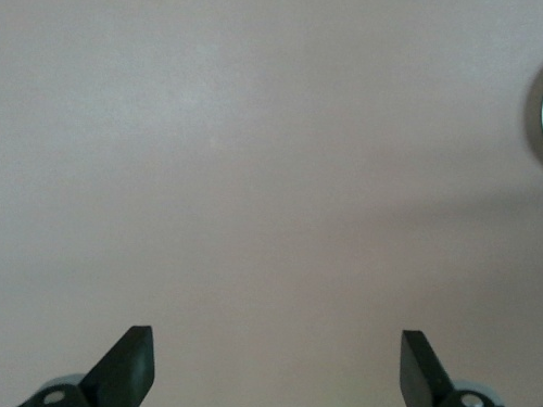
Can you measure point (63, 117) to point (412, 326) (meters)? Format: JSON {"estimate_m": 0.593}
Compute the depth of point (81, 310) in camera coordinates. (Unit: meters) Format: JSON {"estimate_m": 0.673}
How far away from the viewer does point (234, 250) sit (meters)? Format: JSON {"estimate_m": 0.630}
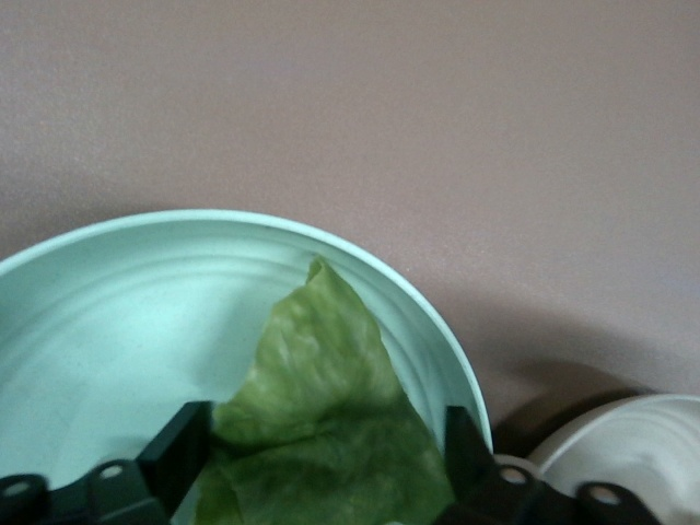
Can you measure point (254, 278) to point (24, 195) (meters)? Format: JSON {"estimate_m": 0.074}
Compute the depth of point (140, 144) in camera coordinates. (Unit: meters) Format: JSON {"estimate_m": 0.138}
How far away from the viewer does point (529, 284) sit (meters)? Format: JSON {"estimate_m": 0.187}
